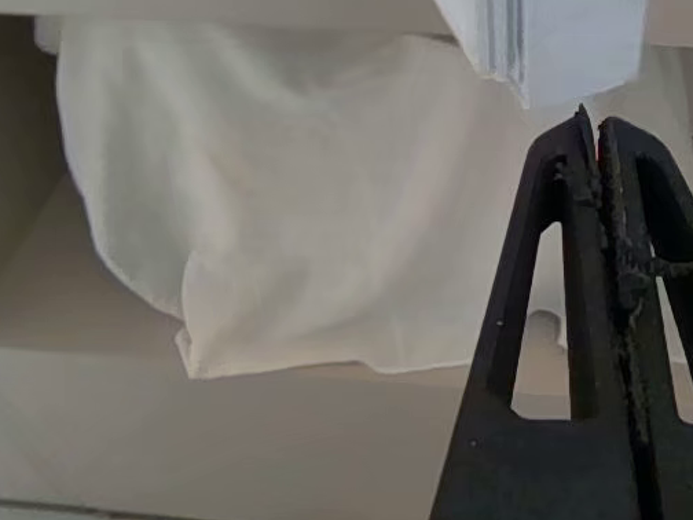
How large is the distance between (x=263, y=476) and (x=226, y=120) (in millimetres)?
460

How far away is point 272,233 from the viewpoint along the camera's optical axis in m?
0.793

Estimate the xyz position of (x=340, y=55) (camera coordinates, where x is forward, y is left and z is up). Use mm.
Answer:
(666, 3, 151)

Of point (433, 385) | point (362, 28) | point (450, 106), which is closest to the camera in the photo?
point (362, 28)

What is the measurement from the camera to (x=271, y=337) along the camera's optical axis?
83.2 cm

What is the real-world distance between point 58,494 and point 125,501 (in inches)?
3.38

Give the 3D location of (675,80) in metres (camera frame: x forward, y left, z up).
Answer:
(0.642, -0.248, 0.136)

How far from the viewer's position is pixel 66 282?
943 mm

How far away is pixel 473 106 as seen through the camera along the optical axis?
2.136 feet

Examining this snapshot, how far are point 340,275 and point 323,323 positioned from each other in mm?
51

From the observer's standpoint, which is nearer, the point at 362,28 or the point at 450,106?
the point at 362,28

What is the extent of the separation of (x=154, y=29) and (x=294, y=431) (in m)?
0.428

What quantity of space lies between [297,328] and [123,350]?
17.1cm

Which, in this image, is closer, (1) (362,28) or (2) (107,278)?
(1) (362,28)

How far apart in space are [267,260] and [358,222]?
0.102 meters

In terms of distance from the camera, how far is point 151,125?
2.465ft

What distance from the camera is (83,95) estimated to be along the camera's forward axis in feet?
2.434

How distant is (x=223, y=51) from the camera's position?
68.5 centimetres

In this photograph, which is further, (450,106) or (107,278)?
(107,278)

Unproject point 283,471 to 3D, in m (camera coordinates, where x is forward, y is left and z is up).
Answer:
(1.010, 0.061, -0.224)

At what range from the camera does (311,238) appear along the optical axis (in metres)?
0.782

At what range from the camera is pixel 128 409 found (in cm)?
95.7

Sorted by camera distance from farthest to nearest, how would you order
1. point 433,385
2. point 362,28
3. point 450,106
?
point 433,385 > point 450,106 > point 362,28
